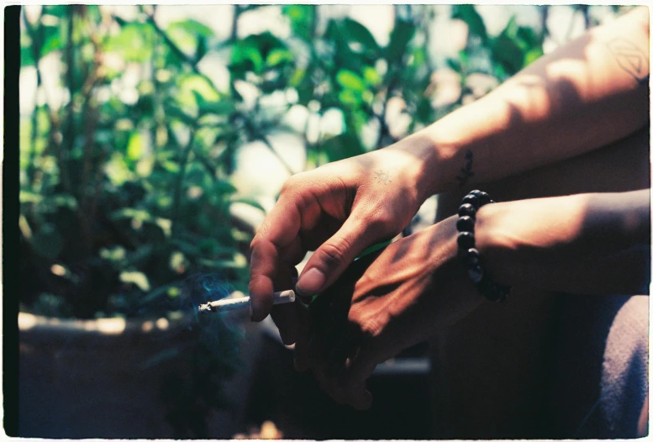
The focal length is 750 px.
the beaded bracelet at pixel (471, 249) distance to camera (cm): 52.2
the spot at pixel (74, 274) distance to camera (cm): 77.3
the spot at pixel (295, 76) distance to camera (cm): 74.2
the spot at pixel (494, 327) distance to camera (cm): 66.5
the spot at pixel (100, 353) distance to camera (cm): 68.1
